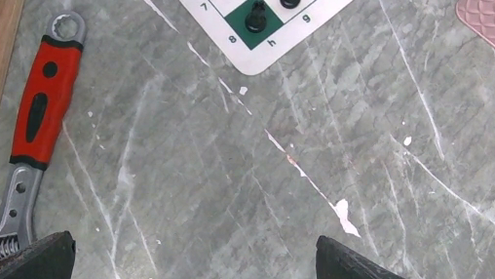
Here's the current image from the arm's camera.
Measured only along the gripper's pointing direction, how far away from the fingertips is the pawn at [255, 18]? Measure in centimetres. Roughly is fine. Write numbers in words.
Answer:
twenty-six centimetres
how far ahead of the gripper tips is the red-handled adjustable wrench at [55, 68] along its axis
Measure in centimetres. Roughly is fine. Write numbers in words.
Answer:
twenty-one centimetres
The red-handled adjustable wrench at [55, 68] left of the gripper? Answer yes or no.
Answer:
yes
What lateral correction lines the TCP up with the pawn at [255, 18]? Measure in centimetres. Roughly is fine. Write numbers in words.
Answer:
right by four centimetres
